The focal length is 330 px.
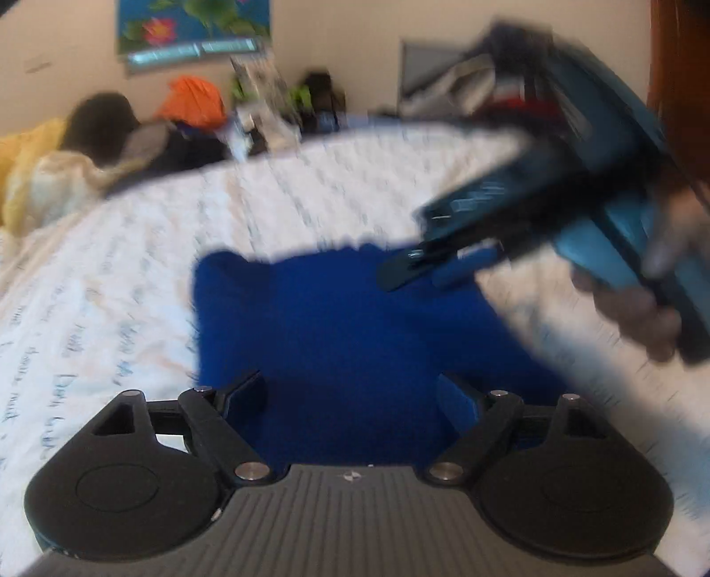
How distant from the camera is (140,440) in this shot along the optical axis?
0.063 meters

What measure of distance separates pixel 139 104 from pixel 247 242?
2.008 m

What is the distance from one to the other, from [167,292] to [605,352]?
0.397 meters

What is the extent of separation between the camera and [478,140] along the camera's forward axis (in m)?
0.748

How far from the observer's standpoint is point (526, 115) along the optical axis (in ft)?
4.391

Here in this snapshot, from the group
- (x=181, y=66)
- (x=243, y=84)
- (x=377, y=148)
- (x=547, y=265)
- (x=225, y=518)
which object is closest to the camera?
(x=225, y=518)

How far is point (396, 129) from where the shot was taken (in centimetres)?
79.8

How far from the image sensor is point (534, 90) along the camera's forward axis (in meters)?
1.229

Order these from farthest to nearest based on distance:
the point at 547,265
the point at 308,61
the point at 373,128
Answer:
the point at 308,61
the point at 373,128
the point at 547,265

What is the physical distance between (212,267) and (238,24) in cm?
253.2

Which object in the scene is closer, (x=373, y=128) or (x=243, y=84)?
(x=373, y=128)

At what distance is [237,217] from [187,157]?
1.235ft

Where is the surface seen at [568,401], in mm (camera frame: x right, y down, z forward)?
(66, 30, 82)

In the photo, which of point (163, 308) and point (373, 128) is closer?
point (163, 308)

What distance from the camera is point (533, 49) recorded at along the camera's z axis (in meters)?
1.154

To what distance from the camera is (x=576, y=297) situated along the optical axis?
27.4cm

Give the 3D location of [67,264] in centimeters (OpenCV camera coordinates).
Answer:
(-38.7, -5.1, 33.4)

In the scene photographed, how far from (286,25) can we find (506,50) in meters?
1.795

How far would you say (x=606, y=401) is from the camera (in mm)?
182

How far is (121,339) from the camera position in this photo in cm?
23.3

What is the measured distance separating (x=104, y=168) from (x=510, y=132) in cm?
175.1

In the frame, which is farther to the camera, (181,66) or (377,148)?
(181,66)

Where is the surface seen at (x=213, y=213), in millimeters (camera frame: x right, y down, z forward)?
(-187, -122, 423)
